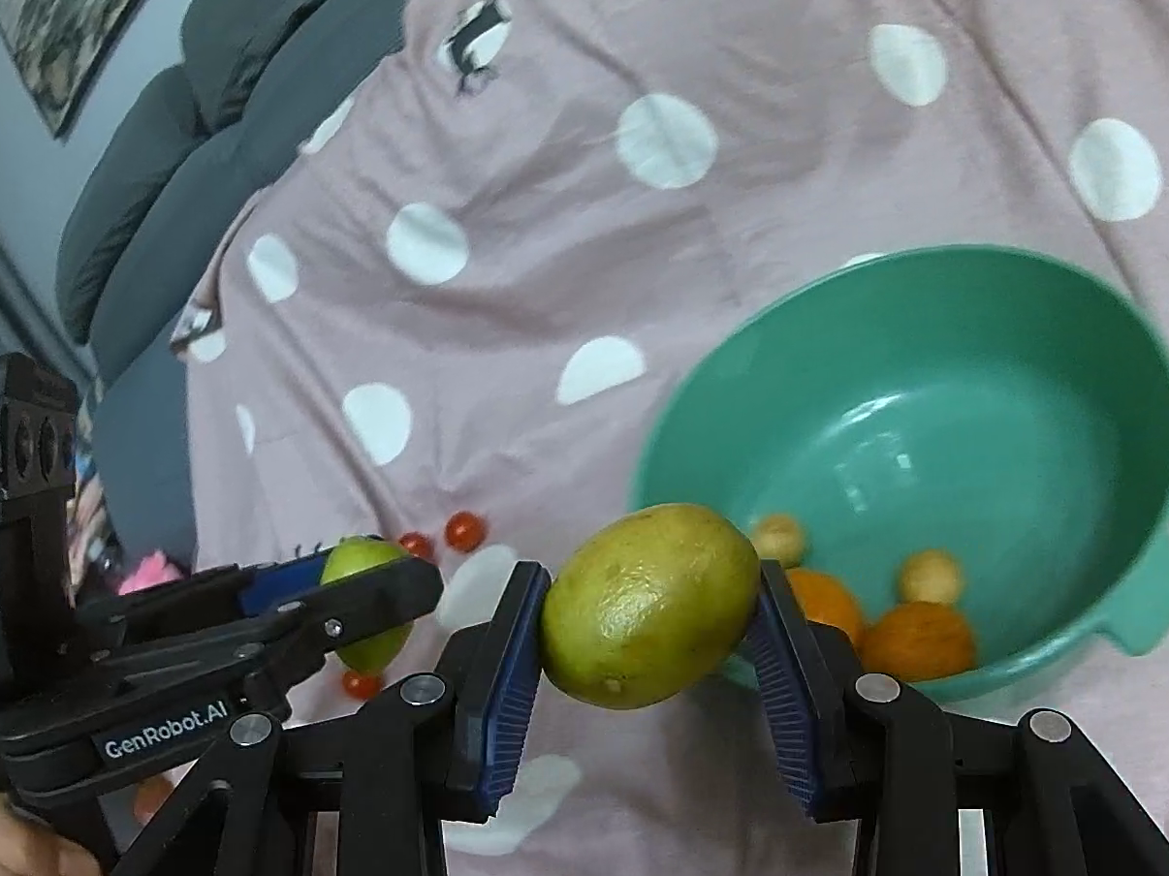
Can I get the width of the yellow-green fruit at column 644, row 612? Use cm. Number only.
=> 4.5
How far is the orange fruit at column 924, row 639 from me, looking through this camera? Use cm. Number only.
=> 17.0
